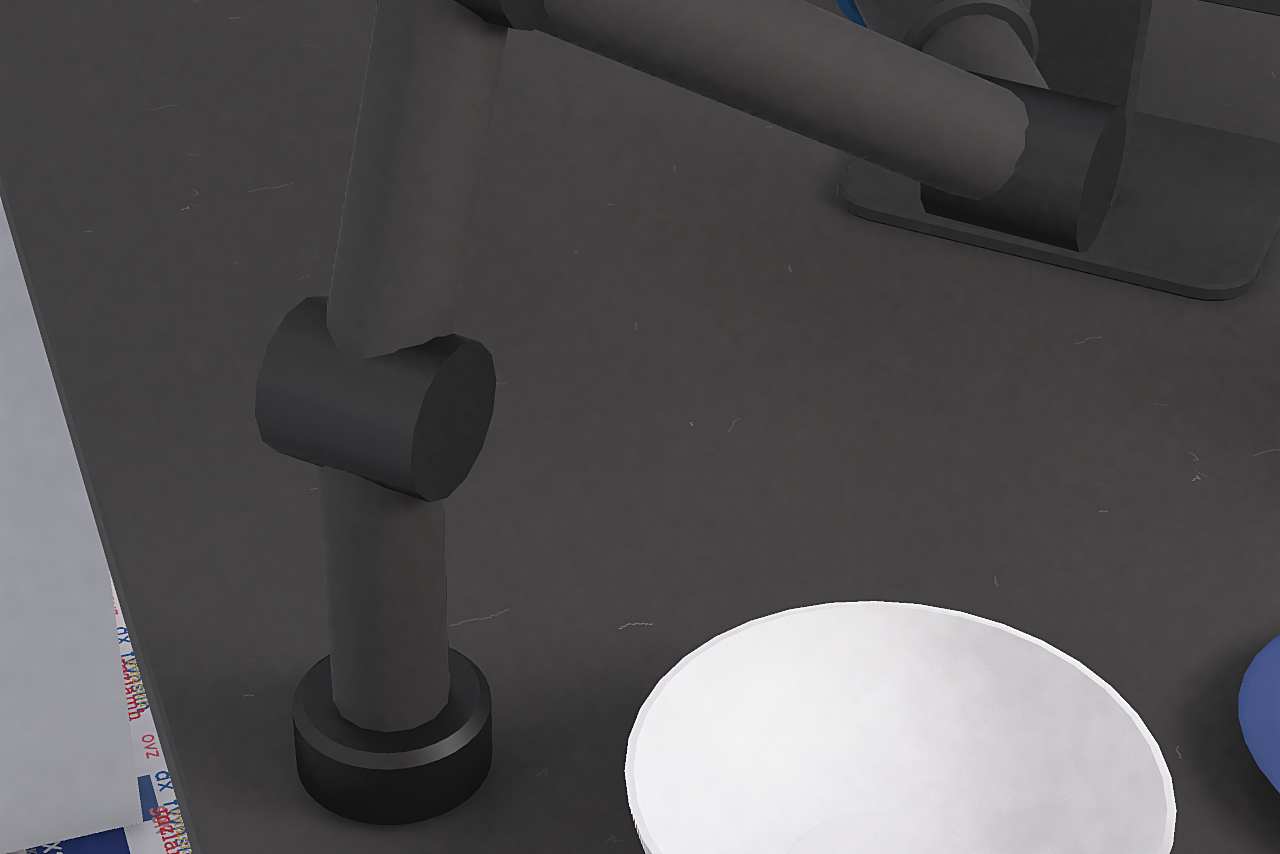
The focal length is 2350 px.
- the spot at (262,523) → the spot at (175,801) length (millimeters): 1234
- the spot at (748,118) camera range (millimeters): 1308
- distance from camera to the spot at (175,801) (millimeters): 2160
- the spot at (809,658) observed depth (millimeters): 869
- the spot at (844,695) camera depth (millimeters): 872
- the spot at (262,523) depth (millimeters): 994
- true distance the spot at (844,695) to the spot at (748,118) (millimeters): 514
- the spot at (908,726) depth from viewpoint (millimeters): 871
